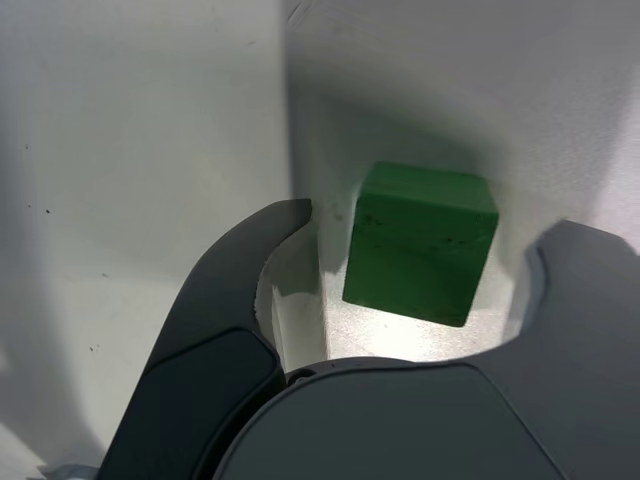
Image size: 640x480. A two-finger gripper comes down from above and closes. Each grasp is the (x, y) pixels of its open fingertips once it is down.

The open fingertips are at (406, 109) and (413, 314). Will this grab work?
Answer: Yes

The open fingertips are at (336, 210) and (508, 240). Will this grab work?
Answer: Yes

